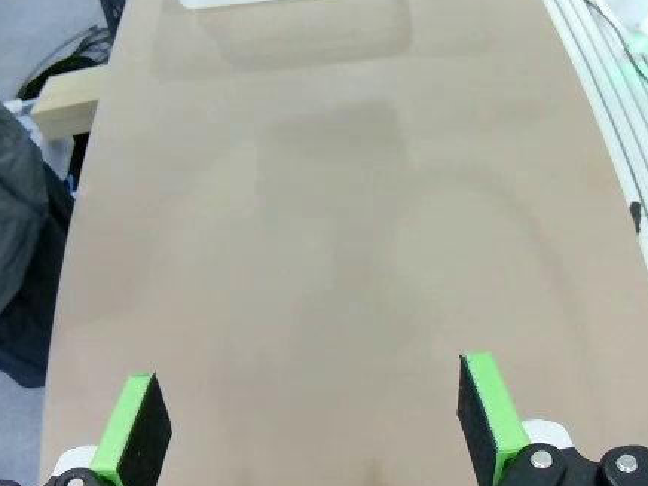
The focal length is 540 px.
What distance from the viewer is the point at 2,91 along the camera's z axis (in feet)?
6.688

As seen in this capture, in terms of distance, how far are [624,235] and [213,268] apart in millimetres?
414

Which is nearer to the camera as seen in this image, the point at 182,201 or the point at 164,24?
the point at 182,201

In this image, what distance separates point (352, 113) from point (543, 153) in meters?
0.213

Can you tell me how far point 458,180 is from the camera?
21.10 inches

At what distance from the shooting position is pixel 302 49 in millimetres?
637

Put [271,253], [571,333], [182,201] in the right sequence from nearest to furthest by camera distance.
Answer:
1. [571,333]
2. [271,253]
3. [182,201]

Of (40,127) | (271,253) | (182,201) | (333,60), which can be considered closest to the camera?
(271,253)

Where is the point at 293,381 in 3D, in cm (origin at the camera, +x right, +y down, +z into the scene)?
(-2.6, 12.0, 46.1)

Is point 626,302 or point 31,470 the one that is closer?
point 626,302

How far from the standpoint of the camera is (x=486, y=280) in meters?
0.486

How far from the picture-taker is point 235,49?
649 mm

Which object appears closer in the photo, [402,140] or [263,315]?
[263,315]

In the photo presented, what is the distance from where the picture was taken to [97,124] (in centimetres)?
61.5

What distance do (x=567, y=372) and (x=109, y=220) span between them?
481 millimetres

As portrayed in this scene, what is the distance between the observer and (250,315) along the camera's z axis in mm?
490

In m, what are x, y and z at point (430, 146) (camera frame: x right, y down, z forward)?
(0.112, -0.101, 0.557)

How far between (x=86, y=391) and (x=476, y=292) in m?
0.377

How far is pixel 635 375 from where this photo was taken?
43.0 centimetres

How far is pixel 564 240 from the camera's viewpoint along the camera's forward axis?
0.497 metres

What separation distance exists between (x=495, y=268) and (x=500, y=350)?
79 mm

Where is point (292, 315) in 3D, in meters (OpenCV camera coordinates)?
(-0.029, 0.066, 0.488)

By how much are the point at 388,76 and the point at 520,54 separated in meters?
0.172
